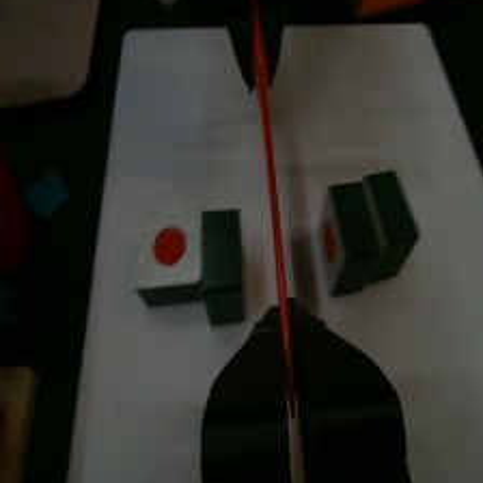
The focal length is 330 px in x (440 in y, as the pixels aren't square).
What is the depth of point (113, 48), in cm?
25.2
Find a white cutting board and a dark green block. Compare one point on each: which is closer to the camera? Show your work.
White cutting board: pixel (458, 335), depth ~ 18.5 cm
Dark green block: pixel (223, 259), depth ~ 15.2 cm
Comparison: 15.2 < 18.5
Closer: dark green block
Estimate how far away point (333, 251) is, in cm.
17.3
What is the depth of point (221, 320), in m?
0.17
